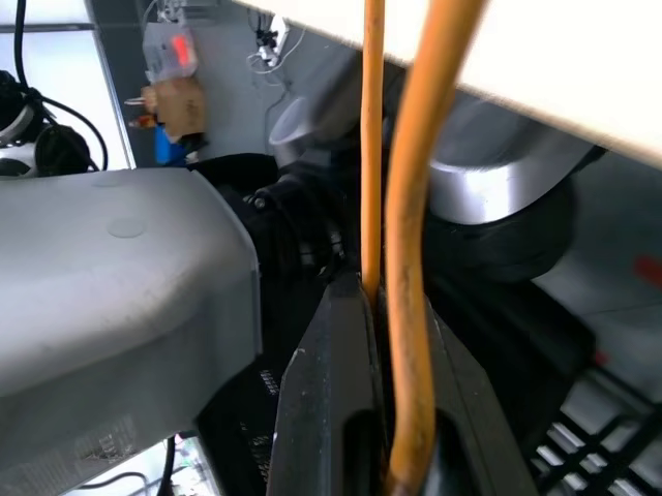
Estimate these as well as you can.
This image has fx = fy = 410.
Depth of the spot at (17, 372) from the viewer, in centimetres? 15.4 cm.
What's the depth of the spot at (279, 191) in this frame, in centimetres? 28.4 cm.
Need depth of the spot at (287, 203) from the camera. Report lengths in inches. 10.8 in.
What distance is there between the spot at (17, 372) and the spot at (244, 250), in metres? 0.105 m.
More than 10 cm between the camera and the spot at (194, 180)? Yes.
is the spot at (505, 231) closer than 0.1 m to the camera No.
